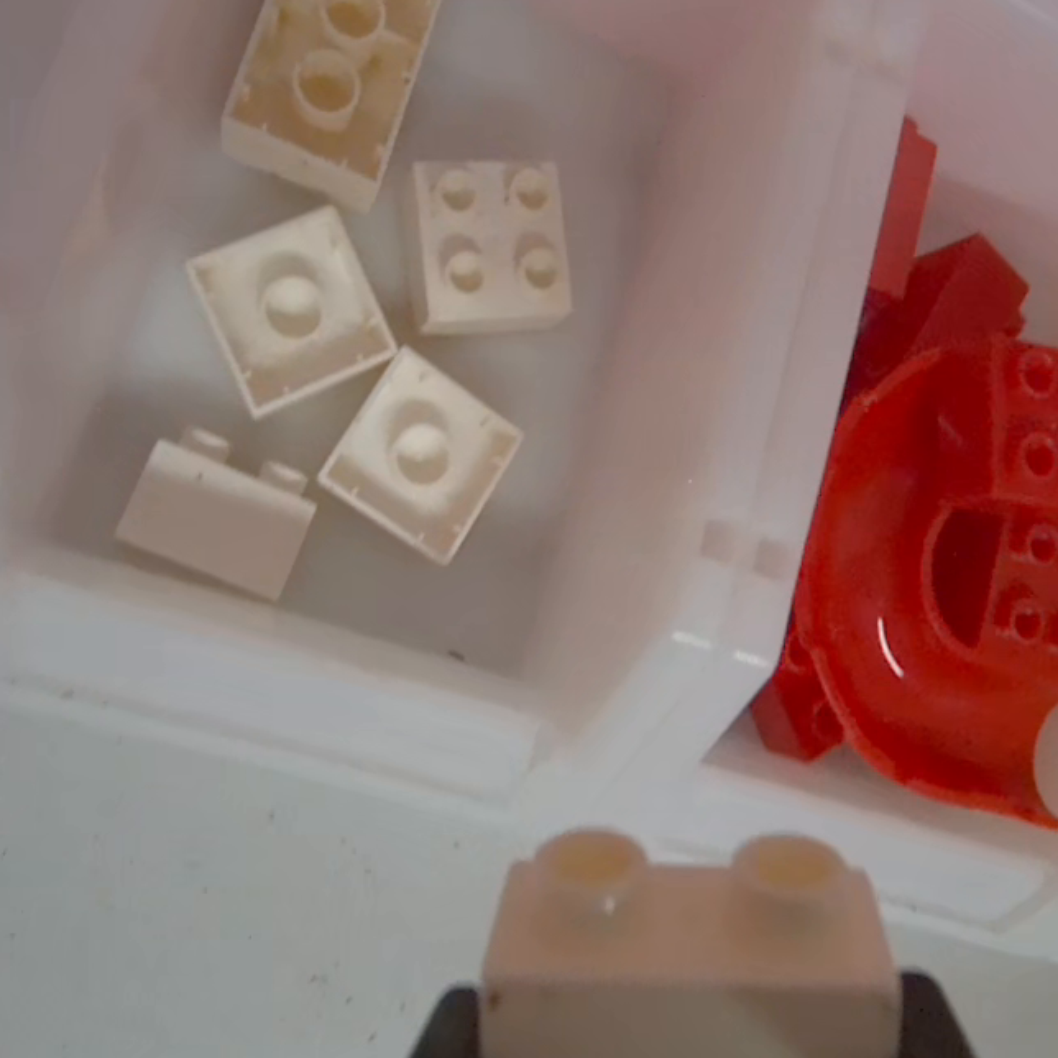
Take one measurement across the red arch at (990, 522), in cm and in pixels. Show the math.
Real size ≈ 9.4 cm
Endpoints: (916, 791), (1039, 346)
Apparent size = √((1039 − 916)² + (791 − 346)²) = 462 px
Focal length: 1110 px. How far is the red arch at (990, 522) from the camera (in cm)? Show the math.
Depth = focal length × real size / apparent size = 1110 × 9.4 / 462 = 22.6 cm
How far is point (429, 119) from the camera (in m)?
0.253
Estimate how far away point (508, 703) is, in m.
0.203
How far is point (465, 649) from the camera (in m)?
0.244
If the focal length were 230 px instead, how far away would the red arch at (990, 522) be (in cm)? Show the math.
Depth = focal length × real size / apparent size = 230 × 9.4 / 462 = 4.7 cm
